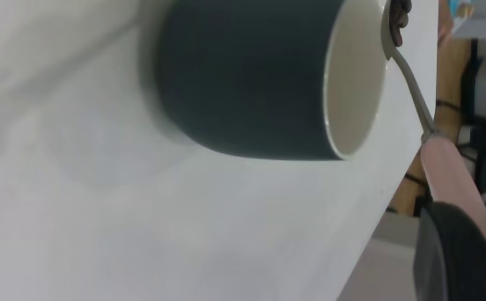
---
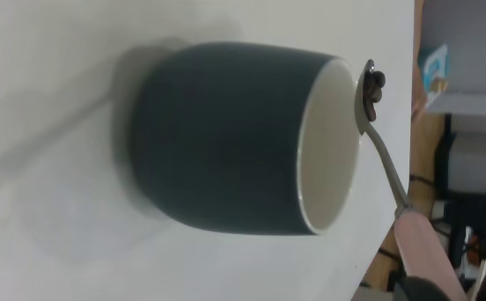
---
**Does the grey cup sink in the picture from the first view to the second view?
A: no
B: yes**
B: yes

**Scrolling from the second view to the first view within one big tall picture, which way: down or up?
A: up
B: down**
B: down

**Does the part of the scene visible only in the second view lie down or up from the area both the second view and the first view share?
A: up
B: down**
A: up

